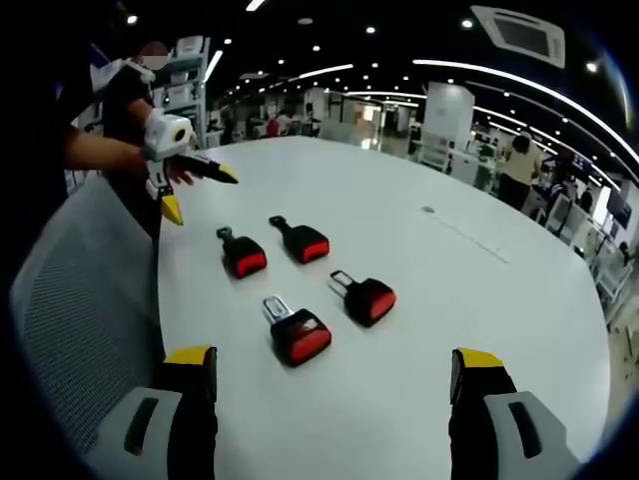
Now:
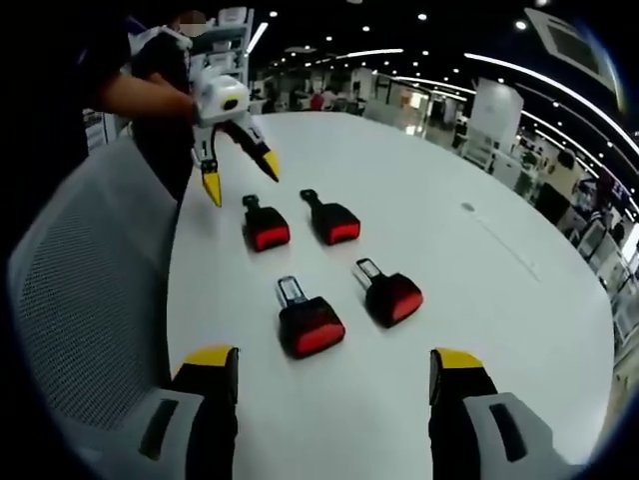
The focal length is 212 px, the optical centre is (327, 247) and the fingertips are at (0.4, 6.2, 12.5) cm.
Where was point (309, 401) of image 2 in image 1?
[310, 402]
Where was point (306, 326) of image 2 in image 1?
[296, 337]
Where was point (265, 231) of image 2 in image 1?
[243, 259]
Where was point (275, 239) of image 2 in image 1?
[253, 265]
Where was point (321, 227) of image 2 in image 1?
[294, 248]
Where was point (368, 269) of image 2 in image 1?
[342, 279]
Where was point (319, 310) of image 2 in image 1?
[305, 320]
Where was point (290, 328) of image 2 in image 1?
[281, 340]
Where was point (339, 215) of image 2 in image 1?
[309, 236]
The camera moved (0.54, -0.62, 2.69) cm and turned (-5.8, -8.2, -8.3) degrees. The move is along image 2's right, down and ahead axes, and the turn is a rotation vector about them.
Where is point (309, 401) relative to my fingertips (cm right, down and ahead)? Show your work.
Same point in image 1: (310, 402)
Lens distortion: large, but it mostly cancels out here
Corrected for the turn = (310, 402) rotated by (5.8, 8.2, 8.3) degrees = (321, 369)
Disparity in y = 369 - 401 = -32 px
Pixels from centre = 369 - 247 = 122 px
Depth = (focal length × move down - pixels from centre × move ahead) / disparity = (212 × (-0.62) - 122 × 2.69) / (-32) = (-131.44 - 328.18) / (-32) = -459.62 / (-32) = 14.4 cm
Right of the camera ≈ -1.5 cm
Down from the camera ≈ 13.0 cm
From the fingertips = (right, down, depth) - fingertips = (-1.5, 13.0, 14.4) - (0.4, 6.2, 12.5) = (-1.9, 6.8, 1.9) cm
Would the fingertips close on that exact spot? no
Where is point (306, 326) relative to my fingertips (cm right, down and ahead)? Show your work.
Same point in image 1: (296, 337)
Lens distortion: small
Corrected for the turn = (296, 337) rotated by (5.8, 8.2, 8.3) degrees = (317, 309)
Disparity in y = 309 - 326 = -17 px
Pixels from centre = 309 - 247 = 62 px
Depth = (focal length × move down - pixels from centre × move ahead) / disparity = (212 × (-0.62) - 62 × 2.69) / (-17) = (-131.44 - 166.78) / (-17) = -298.22 / (-17) = 17.5 cm
Right of the camera ≈ -1.8 cm
Down from the camera ≈ 6.9 cm
From the fingertips = (right, down, depth) - fingertips = (-1.8, 6.9, 17.5) - (0.4, 6.2, 12.5) = (-2.2, 0.7, 5.0) cm
Would the fingertips close on that exact spot? no
